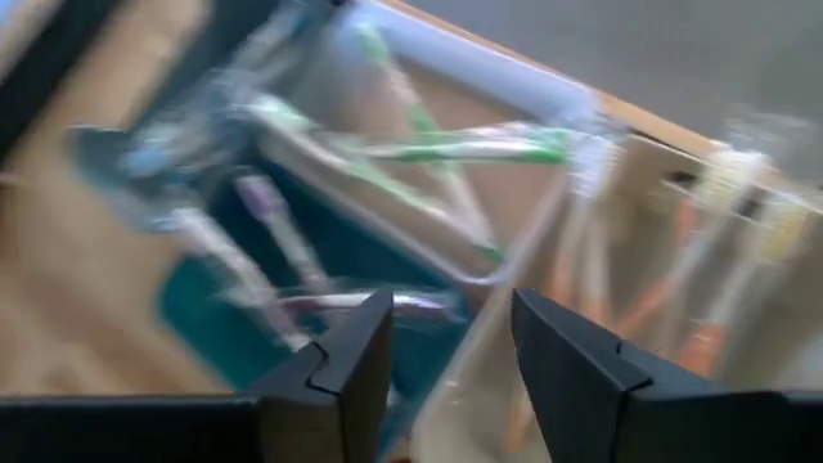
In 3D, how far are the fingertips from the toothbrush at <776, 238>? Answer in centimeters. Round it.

15 centimetres

